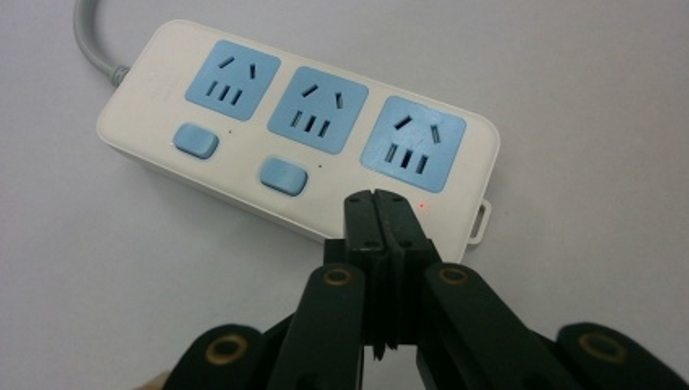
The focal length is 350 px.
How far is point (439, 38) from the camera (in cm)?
19.2
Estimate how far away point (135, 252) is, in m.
0.17
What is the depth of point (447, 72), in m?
0.19
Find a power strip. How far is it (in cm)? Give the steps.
Location: (283, 134)
Opposite edges: (120, 86), (480, 204)
Size in pixels = sqrt((480 - 120)^2 + (204 - 86)^2) = 379 px
Actual size: about 16.5 cm
Depth = focal length * actual size / size in pixels = 350 * 16.5 / 379 = 15.2 cm
